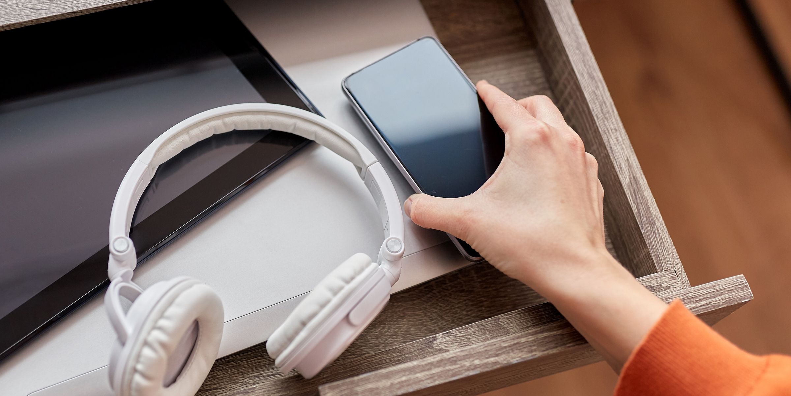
distance from the smartphone at [429, 122] to the headphone headband at [252, 122] is roughly 13.1 centimetres
From where the picture was taken, pixel [34, 105] is about 37.8 centimetres away.
Depth comparison of the headphone ear cup at [327, 315] and the padded headband cushion at [263, 123]: the farther is the padded headband cushion.
Weighing the smartphone against the ear cushion at [319, 304] for camera distance, the nearer is the ear cushion.
The camera's distance to the headphone headband comes out to 36.3 centimetres.
